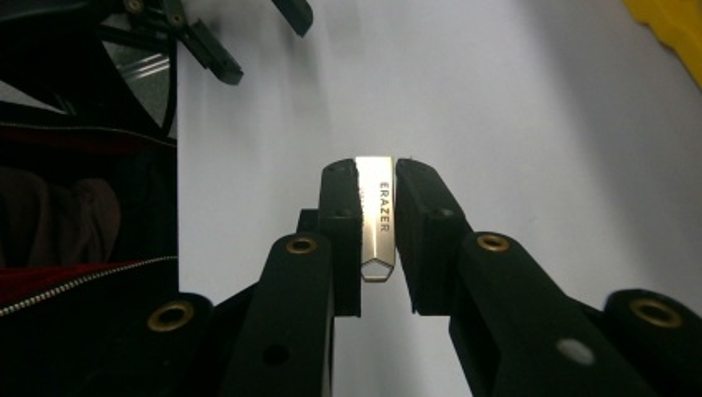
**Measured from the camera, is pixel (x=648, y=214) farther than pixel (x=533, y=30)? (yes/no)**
no

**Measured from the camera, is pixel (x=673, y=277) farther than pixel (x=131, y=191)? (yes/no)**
no

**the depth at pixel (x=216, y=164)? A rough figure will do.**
11 inches

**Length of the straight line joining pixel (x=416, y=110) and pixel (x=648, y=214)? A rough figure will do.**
6 inches

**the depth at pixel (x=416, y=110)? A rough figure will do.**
10 inches

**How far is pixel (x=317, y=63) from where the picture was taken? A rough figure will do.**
12 inches

